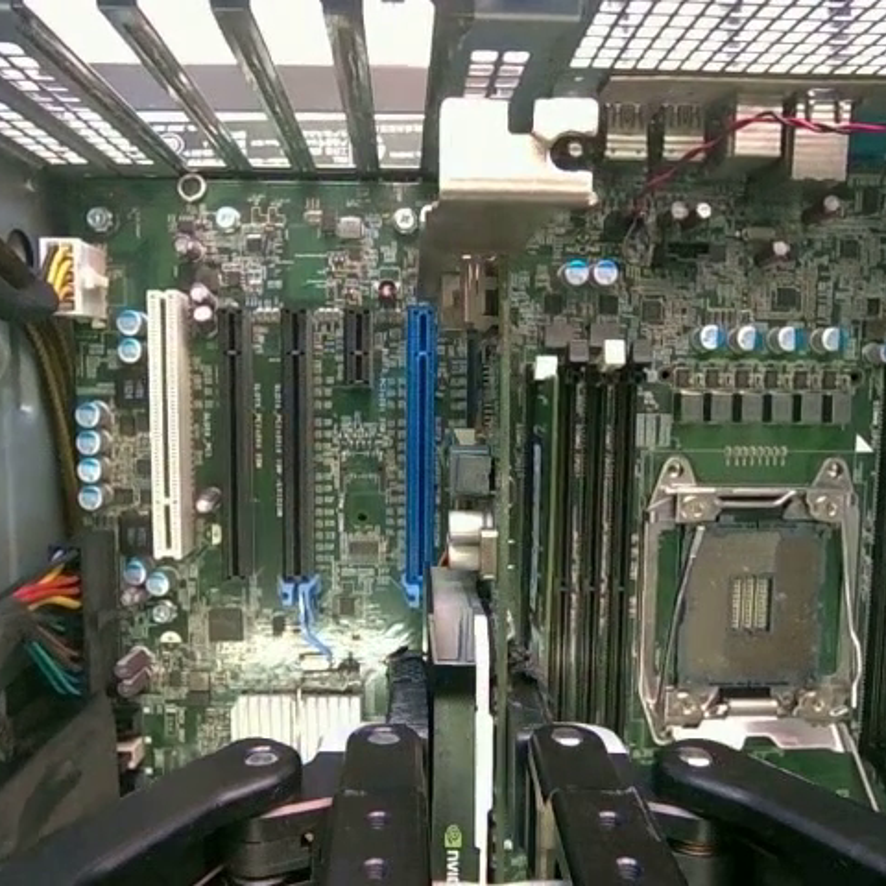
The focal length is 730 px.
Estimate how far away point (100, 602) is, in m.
0.23
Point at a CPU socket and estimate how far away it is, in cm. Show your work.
Location: (748, 567)
Edges: (749, 738), (751, 487)
Apparent size = sqrt((751 - 749)^2 + (738 - 487)^2) = 251 px
Physical size ≈ 8.6 cm
Distance = focal length * physical size / apparent size = 730 * 8.6 / 251 = 25.0 cm
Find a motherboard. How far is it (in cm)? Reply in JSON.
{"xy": [650, 395], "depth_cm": 24.6}
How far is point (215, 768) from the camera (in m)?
0.09
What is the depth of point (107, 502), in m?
0.24
